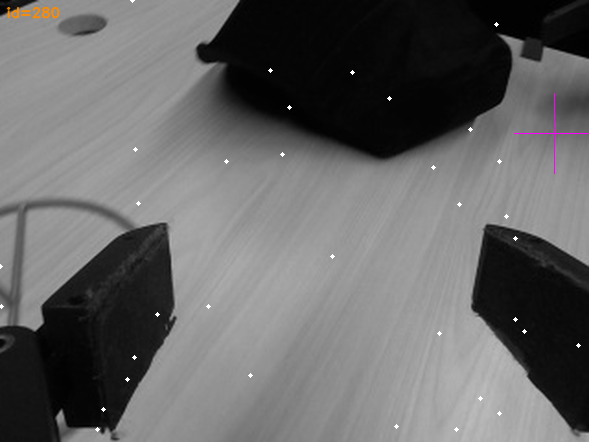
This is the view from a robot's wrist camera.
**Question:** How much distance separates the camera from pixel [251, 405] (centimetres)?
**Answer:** It's 19.7 centimetres away.

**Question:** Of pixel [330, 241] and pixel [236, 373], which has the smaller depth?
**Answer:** It looks like pixel [236, 373] is nearer.

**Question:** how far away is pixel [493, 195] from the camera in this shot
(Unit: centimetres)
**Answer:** Its depth is about 29.9 centimetres.

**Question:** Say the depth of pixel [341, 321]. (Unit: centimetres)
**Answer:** 22.9 centimetres or so.

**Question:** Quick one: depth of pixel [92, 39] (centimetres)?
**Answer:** Close to 39.8 centimetres.

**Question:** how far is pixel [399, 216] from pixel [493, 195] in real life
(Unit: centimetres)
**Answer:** I'd say 7.9 centimetres.

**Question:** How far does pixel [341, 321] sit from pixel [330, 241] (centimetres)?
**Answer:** It's about 5.5 centimetres.

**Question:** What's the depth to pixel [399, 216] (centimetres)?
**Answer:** 28.0 centimetres.

